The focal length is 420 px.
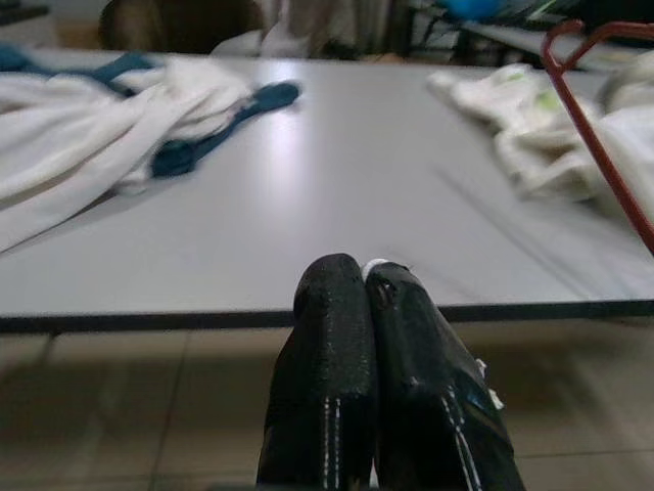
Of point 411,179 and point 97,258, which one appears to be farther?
point 411,179

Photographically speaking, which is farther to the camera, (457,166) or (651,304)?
(457,166)

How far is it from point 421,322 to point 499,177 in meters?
0.392

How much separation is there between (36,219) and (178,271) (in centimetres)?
12.0

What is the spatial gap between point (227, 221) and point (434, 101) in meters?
0.414

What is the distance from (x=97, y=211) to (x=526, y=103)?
485 mm

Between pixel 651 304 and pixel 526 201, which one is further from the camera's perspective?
pixel 526 201

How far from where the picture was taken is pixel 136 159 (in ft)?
1.164

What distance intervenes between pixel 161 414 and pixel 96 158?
0.743m

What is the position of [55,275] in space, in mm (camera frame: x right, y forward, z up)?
(-184, 278, -17)

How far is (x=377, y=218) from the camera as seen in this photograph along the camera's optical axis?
35.5 cm

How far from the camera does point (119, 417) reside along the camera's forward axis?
2.952 feet

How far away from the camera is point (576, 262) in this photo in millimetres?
313

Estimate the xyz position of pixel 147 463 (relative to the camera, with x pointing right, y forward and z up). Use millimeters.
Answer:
(-366, 838, -432)

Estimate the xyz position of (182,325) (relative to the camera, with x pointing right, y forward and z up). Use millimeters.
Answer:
(-91, 258, -47)

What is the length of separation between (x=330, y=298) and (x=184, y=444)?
36.98 inches

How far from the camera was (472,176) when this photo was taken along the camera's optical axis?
41.6 centimetres

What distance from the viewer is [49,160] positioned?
0.324m

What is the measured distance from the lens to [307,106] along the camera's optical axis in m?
0.565

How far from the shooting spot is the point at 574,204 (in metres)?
0.381

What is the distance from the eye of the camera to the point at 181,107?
0.406 metres
